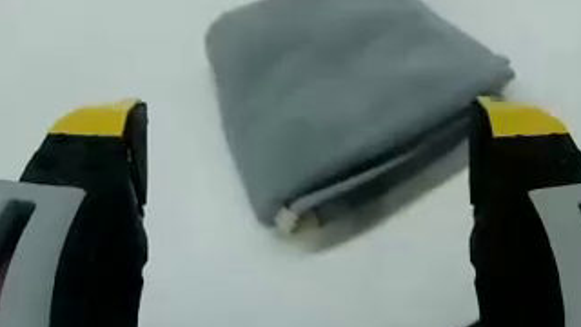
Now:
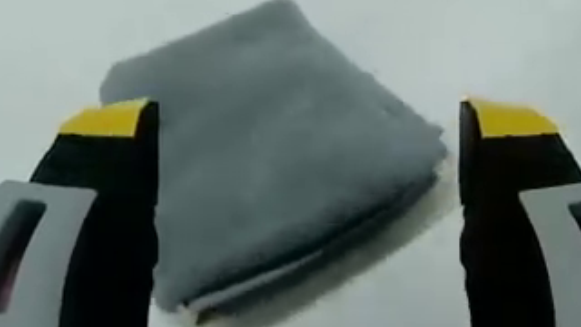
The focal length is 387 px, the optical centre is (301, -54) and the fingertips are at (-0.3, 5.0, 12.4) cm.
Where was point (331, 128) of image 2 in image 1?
[412, 60]
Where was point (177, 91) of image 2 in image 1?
[272, 39]
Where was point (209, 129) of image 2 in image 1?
[303, 67]
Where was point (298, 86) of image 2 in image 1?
[383, 27]
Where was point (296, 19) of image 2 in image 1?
out of view
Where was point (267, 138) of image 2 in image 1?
[357, 70]
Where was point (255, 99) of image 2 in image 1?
[345, 39]
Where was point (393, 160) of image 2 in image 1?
[466, 84]
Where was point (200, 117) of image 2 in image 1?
[295, 57]
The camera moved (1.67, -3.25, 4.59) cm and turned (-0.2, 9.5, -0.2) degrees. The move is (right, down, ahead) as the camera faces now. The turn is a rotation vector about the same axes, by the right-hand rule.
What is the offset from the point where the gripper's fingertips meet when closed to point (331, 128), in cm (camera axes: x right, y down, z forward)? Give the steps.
In image 1: (412, 60)
Lens distortion: too large to triangulate
Depth ≈ 21.5 cm
Right of the camera ≈ 1.8 cm
Down from the camera ≈ 11.0 cm
From the fingertips = (right, down, depth) − fingertips = (1.8, 11.0, 21.5) − (-0.3, 5.0, 12.4) = (2.1, 6.0, 9.1) cm
Would the fingertips close on that exact spot? no
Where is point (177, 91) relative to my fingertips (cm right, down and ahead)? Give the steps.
In image 1: (272, 39)
Lens distortion: too large to triangulate
Depth ≈ 25.8 cm
Right of the camera ≈ -9.1 cm
Down from the camera ≈ 10.6 cm
From the fingertips = (right, down, depth) − fingertips = (-9.1, 10.6, 25.8) − (-0.3, 5.0, 12.4) = (-8.8, 5.6, 13.4) cm
Would the fingertips close on that exact spot? no
